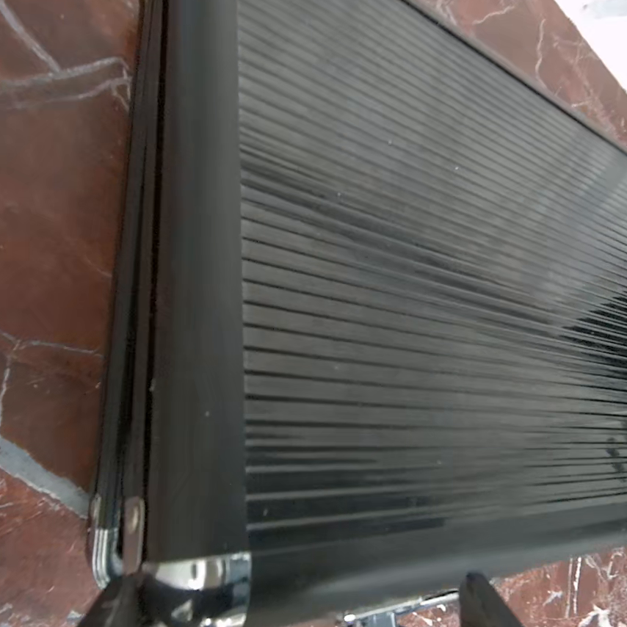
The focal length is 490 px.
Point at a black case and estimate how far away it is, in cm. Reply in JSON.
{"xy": [411, 393], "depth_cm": 13.4}
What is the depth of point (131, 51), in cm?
19.5
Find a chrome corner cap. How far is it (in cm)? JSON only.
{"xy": [196, 589], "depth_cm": 8.5}
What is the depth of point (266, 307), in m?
0.12
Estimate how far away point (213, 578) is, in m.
0.09
